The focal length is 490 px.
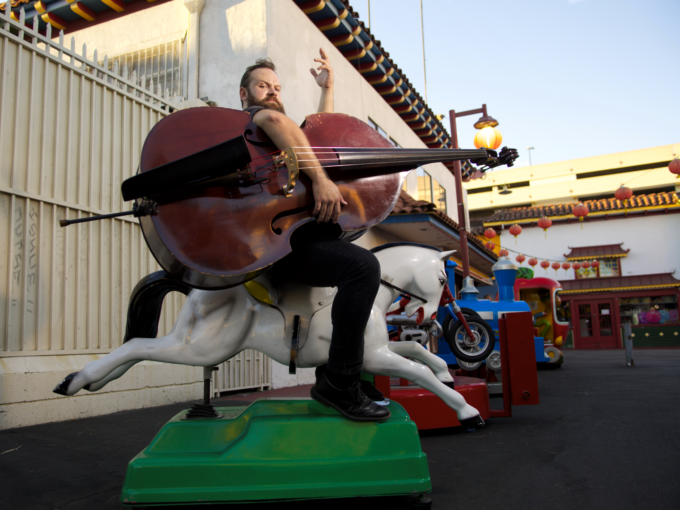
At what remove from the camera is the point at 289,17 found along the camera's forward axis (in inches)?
284

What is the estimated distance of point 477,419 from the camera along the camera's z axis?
2.72m

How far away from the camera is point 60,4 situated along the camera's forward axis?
7708mm

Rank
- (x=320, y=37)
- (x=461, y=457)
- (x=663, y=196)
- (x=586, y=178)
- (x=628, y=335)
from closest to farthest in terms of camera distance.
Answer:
1. (x=461, y=457)
2. (x=320, y=37)
3. (x=628, y=335)
4. (x=663, y=196)
5. (x=586, y=178)

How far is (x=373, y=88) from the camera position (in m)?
10.2

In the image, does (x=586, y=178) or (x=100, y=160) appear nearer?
(x=100, y=160)

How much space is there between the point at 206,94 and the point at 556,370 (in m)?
9.07

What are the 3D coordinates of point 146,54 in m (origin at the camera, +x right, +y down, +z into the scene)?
(-2.96, -3.07, 7.39)

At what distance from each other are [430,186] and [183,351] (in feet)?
37.4

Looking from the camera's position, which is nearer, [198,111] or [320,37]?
[198,111]

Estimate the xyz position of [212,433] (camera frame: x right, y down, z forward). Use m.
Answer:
(-0.57, 0.79, 2.15)

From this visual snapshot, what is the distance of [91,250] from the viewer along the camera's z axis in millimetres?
4779

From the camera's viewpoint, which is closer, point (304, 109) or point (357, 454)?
point (357, 454)

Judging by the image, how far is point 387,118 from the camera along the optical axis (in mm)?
10734

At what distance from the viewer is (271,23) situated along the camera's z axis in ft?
21.9

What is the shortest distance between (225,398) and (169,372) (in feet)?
2.33

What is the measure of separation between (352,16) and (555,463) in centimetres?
768

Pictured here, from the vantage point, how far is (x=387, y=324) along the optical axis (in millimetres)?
5293

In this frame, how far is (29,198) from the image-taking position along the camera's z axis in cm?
419

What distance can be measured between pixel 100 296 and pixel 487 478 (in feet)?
13.0

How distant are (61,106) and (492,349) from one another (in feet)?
16.0

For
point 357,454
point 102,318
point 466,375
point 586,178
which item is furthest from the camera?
point 586,178

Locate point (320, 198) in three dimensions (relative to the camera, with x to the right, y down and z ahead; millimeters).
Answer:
(-83, -240, 2044)
